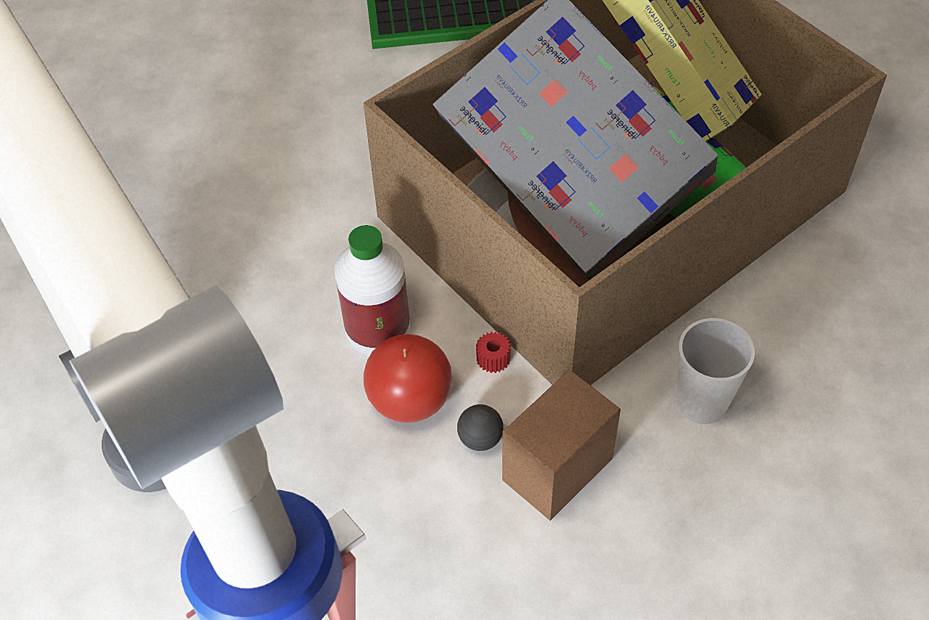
The cup at column 713, row 359 has a depth from the camera of 114.1 cm.
A straight line from the ball at column 480, row 427 to the box at column 559, row 443 would be 9.7 cm long.
The camera is separated from the ball at column 480, row 427 by 110.4 cm.
As far as I can tell, the point at column 742, row 73 is 121.1 cm from the camera.
The direct distance between the cup at column 713, row 359 and the point at column 724, row 324 works out to 5.1 cm.
In this image, the depth of the box at column 559, row 443 is roughly 103.4 cm.
Relative to the camera, the point at column 724, row 324 sits at a depth of 110.3 cm.
